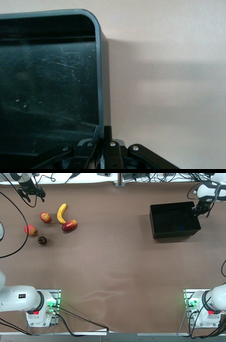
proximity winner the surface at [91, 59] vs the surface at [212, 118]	surface at [91, 59]
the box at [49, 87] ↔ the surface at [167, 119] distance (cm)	21
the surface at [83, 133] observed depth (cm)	24
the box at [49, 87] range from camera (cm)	23
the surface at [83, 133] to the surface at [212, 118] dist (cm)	23
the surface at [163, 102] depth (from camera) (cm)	23
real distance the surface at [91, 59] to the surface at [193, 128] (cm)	22
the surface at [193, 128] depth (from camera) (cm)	25
